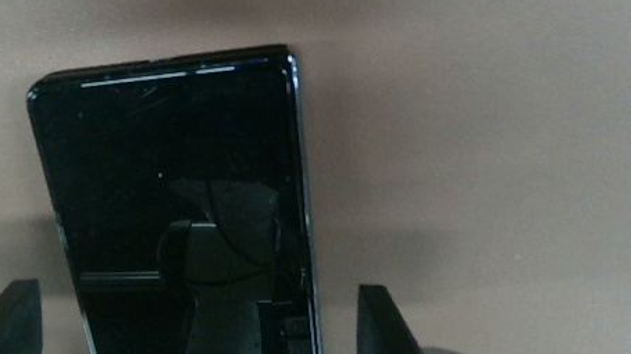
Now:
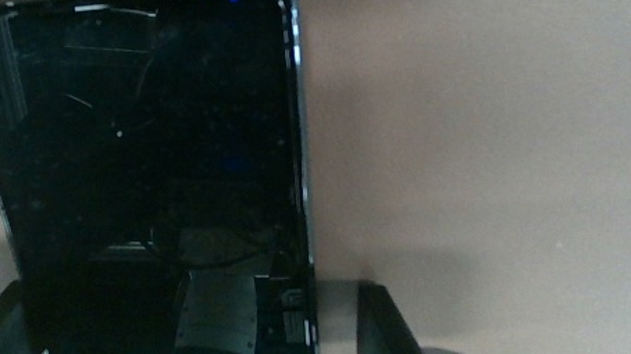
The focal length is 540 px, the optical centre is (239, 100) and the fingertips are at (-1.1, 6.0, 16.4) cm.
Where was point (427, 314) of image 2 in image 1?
[409, 281]
